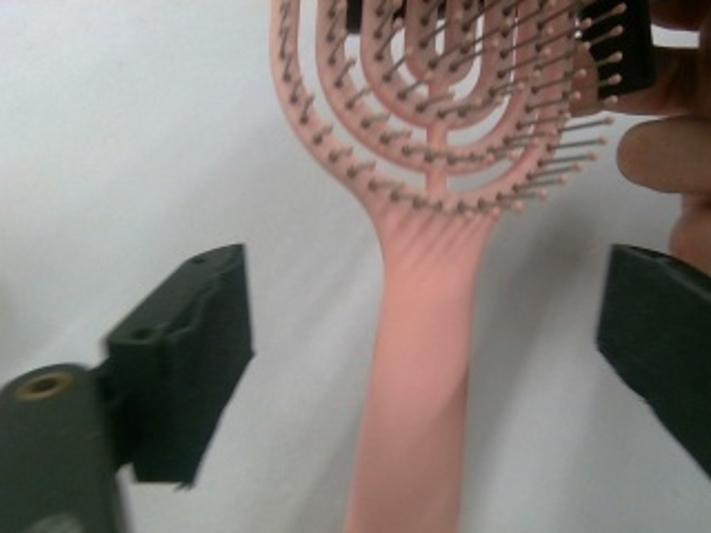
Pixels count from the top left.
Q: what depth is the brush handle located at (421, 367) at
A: 0.114 m
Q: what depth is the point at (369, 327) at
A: 0.183 m
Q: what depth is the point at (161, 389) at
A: 0.068 m
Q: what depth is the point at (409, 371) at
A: 0.114 m
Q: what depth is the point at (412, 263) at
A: 0.112 m
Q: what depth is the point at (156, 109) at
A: 0.257 m
